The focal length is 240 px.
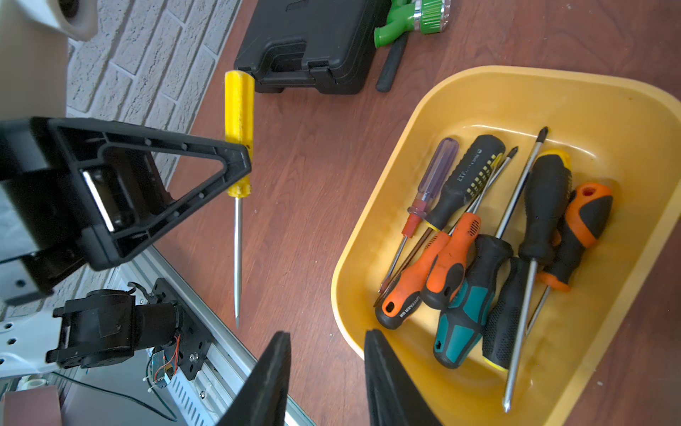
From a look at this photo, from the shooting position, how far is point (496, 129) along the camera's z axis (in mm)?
233

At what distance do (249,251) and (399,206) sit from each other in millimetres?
239

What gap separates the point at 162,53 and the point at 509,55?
0.698 meters

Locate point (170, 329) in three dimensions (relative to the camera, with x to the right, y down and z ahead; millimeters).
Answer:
(-256, 181, 385)

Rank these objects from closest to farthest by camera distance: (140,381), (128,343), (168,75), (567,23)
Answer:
(567,23)
(128,343)
(140,381)
(168,75)

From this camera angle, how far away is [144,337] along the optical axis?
1.145ft

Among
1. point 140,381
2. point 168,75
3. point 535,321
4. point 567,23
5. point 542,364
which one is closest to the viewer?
point 542,364

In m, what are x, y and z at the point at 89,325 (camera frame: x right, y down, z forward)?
(-0.291, 0.131, 0.289)

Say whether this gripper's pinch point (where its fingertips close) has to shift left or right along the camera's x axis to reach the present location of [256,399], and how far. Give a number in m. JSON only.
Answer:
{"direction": "left", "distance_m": 0.020}

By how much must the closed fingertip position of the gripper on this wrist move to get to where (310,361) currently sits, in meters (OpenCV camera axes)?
(-0.023, 0.118, 0.189)

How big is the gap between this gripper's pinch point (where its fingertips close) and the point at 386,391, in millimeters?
30

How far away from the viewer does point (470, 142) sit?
242mm

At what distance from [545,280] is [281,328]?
28.0cm

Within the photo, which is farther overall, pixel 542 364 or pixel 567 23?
pixel 567 23

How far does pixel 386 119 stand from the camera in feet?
0.992

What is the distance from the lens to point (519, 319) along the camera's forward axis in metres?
0.174

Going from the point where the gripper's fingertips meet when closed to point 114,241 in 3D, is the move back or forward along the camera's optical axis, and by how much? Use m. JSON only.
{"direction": "forward", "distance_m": 0.030}

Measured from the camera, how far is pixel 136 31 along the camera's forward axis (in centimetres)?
52.3

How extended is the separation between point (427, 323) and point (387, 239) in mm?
85

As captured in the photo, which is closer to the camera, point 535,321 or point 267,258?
point 535,321

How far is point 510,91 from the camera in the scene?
7.89 inches

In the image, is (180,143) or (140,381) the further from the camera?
(140,381)

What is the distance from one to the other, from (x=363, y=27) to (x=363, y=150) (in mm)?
139

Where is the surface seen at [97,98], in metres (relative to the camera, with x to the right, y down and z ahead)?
(-0.496, -0.222, 0.508)

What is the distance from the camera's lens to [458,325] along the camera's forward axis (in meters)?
0.192

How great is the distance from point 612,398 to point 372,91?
1.126 feet

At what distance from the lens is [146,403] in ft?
1.321
